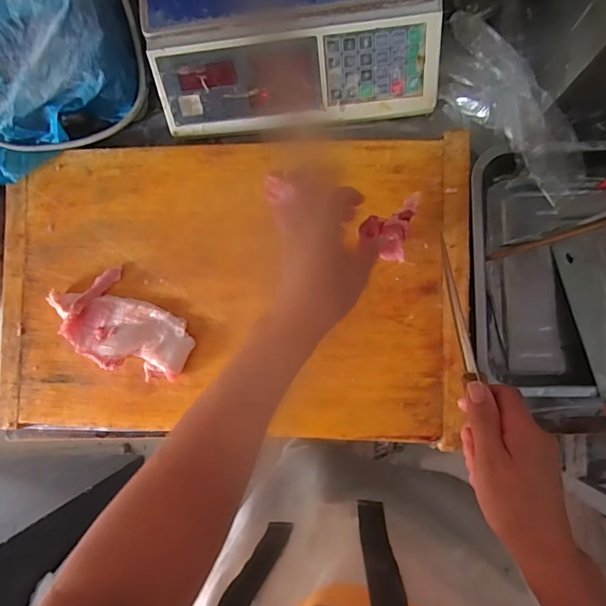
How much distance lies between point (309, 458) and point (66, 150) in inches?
24.21

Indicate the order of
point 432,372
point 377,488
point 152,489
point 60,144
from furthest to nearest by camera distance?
point 377,488
point 60,144
point 432,372
point 152,489

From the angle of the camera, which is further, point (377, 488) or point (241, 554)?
point (377, 488)

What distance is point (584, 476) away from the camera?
124.9cm

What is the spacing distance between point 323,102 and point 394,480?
23.62 inches

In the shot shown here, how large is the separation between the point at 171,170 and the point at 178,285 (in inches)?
5.66

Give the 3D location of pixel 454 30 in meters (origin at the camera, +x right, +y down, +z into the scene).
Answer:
(0.175, -0.315, 0.536)

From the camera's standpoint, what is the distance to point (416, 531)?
57.4 centimetres

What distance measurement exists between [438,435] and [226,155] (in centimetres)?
41.6

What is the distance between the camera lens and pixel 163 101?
563 mm

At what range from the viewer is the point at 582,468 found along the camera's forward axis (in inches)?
49.22

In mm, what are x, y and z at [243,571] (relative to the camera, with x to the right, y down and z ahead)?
(-64, 290, 484)

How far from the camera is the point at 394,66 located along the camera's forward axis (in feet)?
1.73

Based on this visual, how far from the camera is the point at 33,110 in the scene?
0.54m

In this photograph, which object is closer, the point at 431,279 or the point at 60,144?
the point at 431,279

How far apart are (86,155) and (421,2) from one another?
431 millimetres

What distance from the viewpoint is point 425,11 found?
0.49m

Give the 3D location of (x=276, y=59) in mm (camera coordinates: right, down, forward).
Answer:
(-30, -278, 526)

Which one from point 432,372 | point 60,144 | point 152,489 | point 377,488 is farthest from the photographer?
point 377,488

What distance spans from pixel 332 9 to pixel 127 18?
233mm

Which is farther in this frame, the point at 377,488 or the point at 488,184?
the point at 377,488

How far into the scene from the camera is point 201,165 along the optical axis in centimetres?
56.6

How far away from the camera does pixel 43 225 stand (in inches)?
23.22
